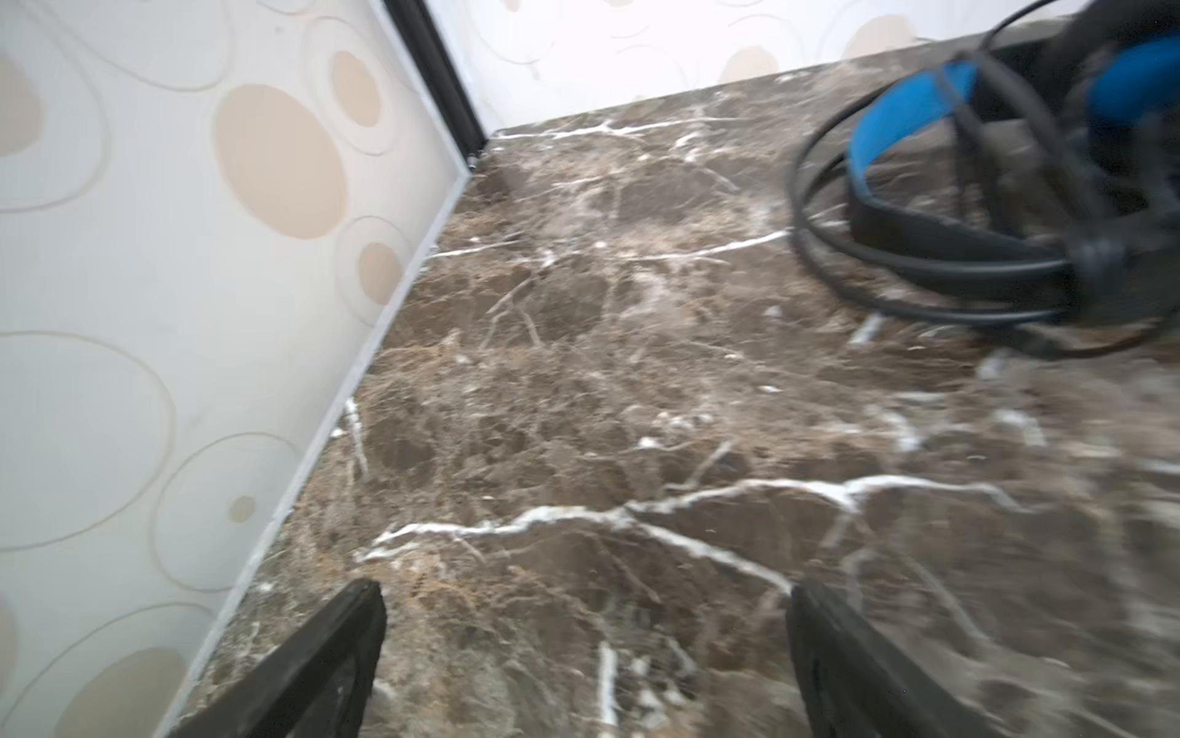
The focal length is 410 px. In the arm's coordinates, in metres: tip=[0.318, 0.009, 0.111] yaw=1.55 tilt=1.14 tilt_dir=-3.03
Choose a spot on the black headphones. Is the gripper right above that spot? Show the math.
Black headphones: at (1071, 293)
Going straight down, the gripper lands at: (647, 652)
Gap right in the picture ≈ 0.189 m
Gap up in the picture ≈ 0.105 m
Picture right, in the arm's axes = (cos(yaw), sin(yaw)) = (cos(1.55), sin(1.55)) = (0.021, 1.000)
Picture up, in the arm's axes = (-sin(yaw), cos(yaw)) = (-1.000, 0.021)
Move = gap right × picture right + gap up × picture up = 0.189 × (0.021, 1.000) + 0.105 × (-1.000, 0.021) = (-0.101, 0.191) m
Target = tip + move = (0.318, 0.009) + (-0.101, 0.191) = (0.217, 0.200) m
Distance to move = √((-0.101)² + 0.191²) = 0.216 m
Lined up (within 0.02 m)? 0.216 ≥ 0.02, so no
